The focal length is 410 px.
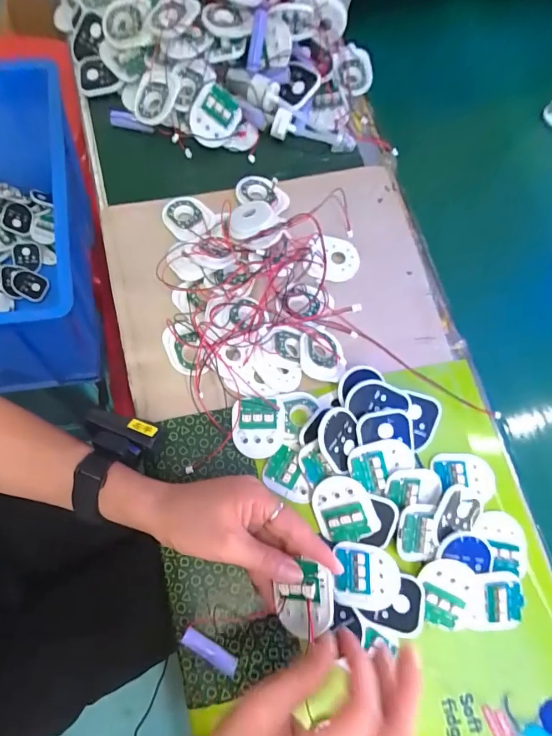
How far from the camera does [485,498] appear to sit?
402mm

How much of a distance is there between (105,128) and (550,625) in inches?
27.73

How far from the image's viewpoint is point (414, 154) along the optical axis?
0.800m

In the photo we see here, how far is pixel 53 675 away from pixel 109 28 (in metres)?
0.753

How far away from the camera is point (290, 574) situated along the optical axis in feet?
0.959

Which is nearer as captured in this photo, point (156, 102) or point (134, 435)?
point (134, 435)

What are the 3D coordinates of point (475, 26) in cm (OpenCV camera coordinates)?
(25.8, -44.8, 69.1)

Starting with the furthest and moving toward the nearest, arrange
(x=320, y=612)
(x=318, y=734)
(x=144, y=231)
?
(x=144, y=231) > (x=320, y=612) > (x=318, y=734)

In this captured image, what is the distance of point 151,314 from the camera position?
421 mm

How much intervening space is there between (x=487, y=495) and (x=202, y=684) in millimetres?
309

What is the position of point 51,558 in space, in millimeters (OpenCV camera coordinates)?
(-258, 221, 407)

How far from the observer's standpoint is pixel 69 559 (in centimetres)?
41.6

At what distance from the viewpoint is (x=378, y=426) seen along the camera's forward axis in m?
0.383

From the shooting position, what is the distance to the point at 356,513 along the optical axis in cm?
35.1

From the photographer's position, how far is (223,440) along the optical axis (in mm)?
382

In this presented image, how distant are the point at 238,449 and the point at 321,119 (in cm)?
41.9

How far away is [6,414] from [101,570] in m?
0.225

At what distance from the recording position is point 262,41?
551 millimetres

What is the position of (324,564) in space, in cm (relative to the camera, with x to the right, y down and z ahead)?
(3.4, 14.9, 29.2)

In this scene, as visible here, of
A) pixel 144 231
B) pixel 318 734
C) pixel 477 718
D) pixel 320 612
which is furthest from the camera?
pixel 144 231

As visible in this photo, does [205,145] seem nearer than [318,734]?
No

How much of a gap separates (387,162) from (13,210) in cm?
65.1

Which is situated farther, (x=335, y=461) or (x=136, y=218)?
(x=136, y=218)
